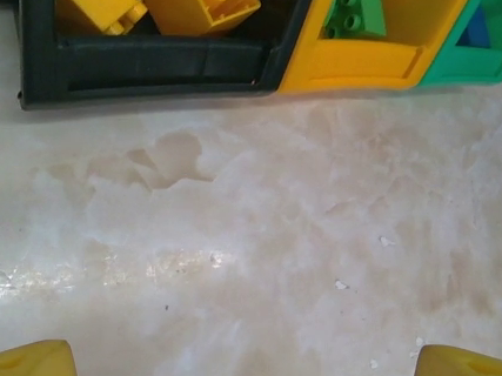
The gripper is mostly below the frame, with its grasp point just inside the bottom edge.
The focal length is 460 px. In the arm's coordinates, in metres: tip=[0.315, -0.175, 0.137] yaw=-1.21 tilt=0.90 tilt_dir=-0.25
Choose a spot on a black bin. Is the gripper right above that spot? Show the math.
Black bin: at (145, 66)
Going straight down, the gripper lands at: (72, 335)
Error right in the picture ≈ 0.007 m
Error up in the picture ≈ 0.105 m
Picture right, in the arm's axes = (cos(yaw), sin(yaw)) = (cos(-1.21), sin(-1.21)) = (0.353, -0.936)
Picture up, in the arm's axes = (-sin(yaw), cos(yaw)) = (0.936, 0.353)
Move = error right · picture right + error up · picture up = 0.007 · (0.353, -0.936) + 0.105 · (0.936, 0.353) = (0.101, 0.031) m
Goal = tip + move = (0.315, -0.175) + (0.101, 0.031) = (0.416, -0.144) m
Length of the move = √(0.101² + 0.031²) = 0.106 m
Lined up (within 0.02 m)? 0.106 ≥ 0.02, so no
